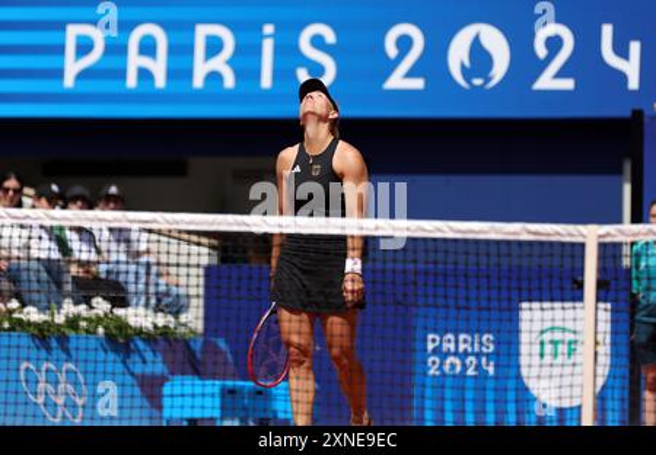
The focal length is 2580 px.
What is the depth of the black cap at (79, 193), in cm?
2256.2
